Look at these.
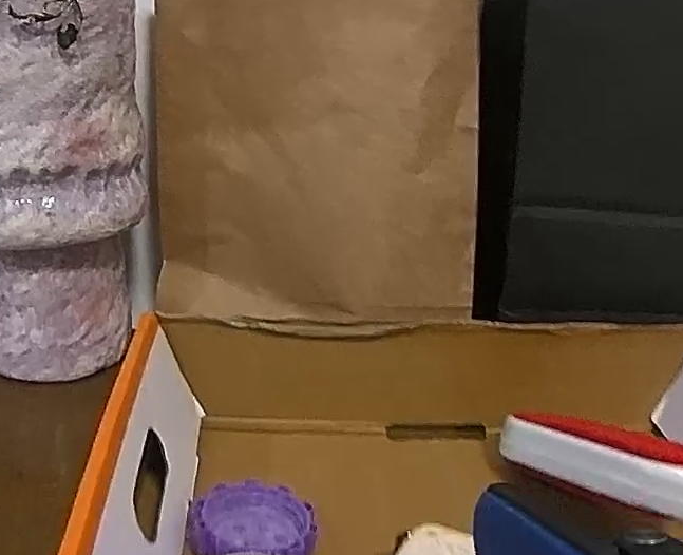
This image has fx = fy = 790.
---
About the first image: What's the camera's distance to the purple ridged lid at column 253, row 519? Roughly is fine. 32 cm
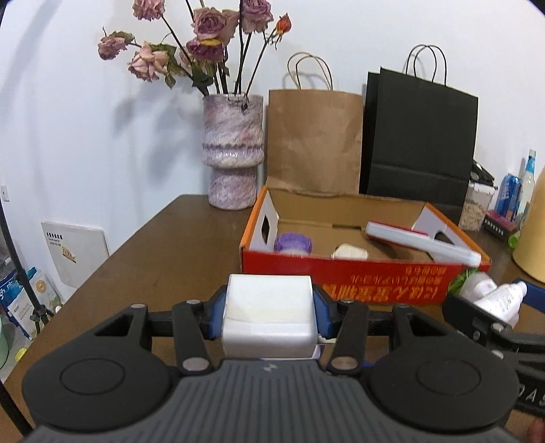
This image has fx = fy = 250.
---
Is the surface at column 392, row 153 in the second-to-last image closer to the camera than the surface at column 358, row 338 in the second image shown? No
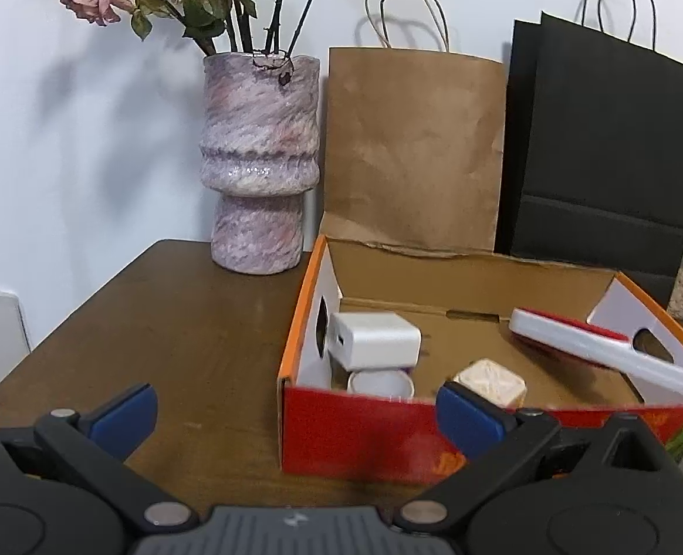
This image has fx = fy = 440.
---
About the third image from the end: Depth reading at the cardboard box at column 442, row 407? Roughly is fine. 44 cm
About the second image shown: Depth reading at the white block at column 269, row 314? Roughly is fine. 12 cm
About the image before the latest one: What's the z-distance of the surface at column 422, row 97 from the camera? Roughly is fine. 39 cm
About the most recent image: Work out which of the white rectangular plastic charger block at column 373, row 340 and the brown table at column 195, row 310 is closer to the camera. The white rectangular plastic charger block
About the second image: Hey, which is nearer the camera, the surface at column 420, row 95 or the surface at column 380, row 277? The surface at column 380, row 277
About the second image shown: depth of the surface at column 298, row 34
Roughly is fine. 45 cm
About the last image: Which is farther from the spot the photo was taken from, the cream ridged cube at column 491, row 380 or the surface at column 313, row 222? The surface at column 313, row 222
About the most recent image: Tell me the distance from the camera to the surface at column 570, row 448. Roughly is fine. 8 cm
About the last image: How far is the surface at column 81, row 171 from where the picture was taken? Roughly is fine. 55 cm
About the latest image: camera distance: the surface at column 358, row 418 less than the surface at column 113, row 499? No
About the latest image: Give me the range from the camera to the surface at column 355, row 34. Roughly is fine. 47 cm
